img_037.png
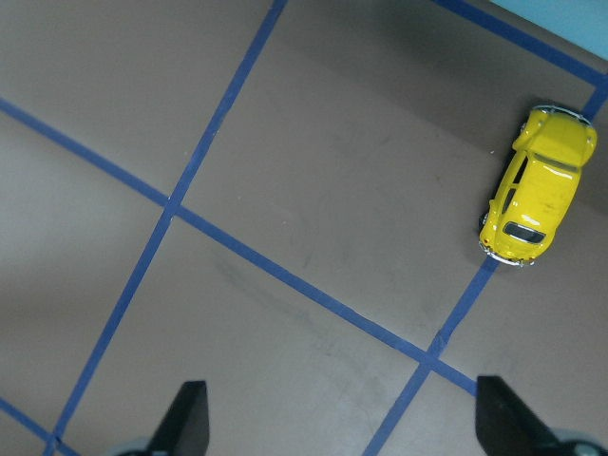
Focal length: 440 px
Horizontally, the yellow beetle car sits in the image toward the right.
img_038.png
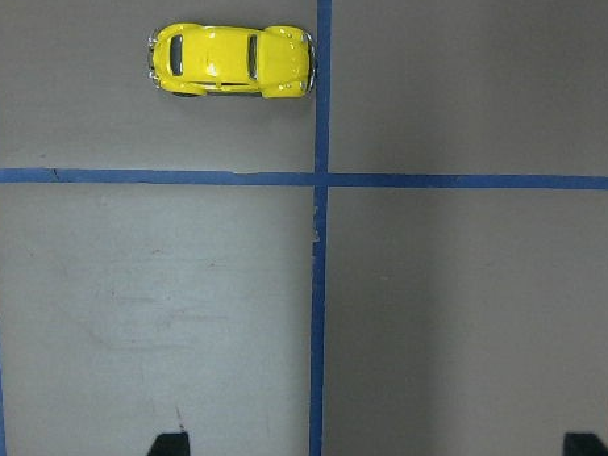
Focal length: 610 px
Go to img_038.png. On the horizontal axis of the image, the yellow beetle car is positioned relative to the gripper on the left.
